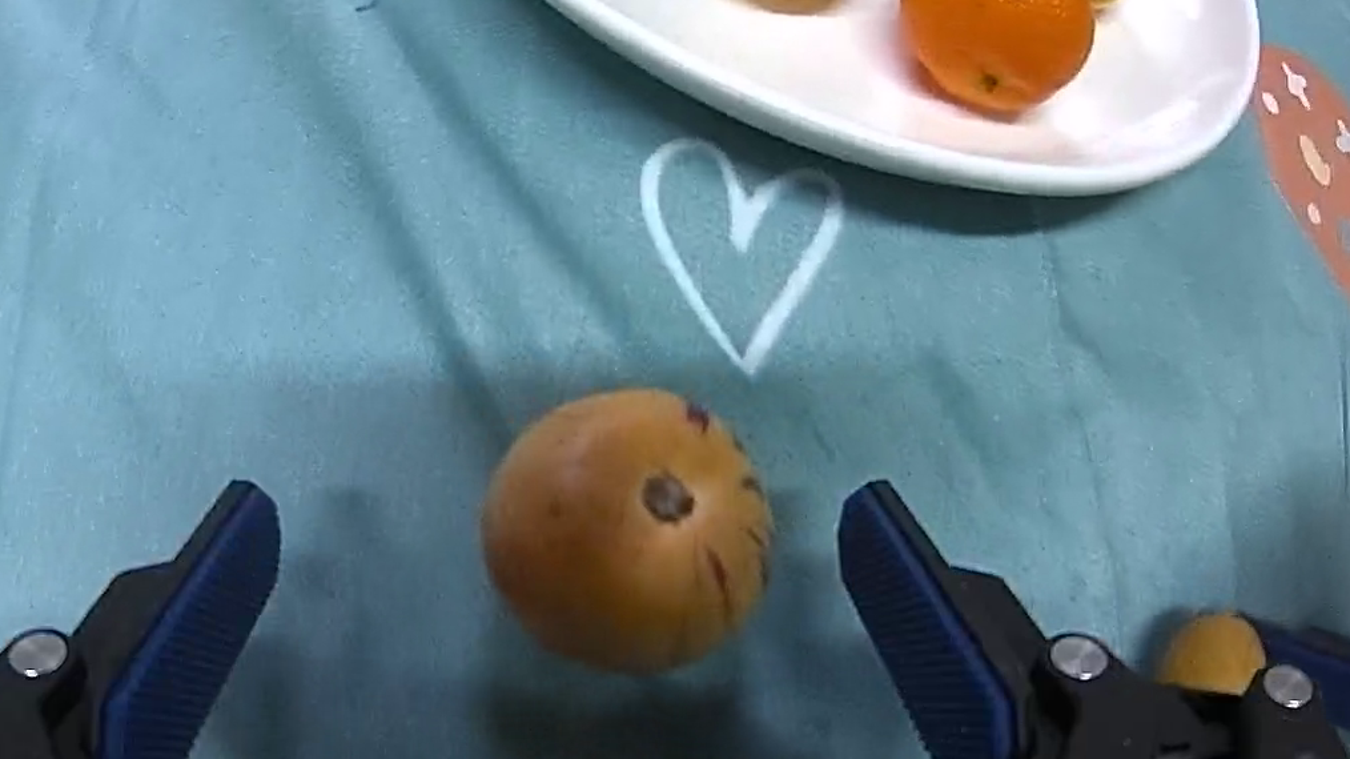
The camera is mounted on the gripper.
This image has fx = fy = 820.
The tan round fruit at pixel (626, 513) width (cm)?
I'd say 4.1 centimetres.
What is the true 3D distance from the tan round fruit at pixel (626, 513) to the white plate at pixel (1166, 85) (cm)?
Close to 18.6 centimetres.
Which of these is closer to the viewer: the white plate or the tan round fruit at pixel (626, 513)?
Closer: the tan round fruit
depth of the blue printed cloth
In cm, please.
Somewhere near 16.2 centimetres.
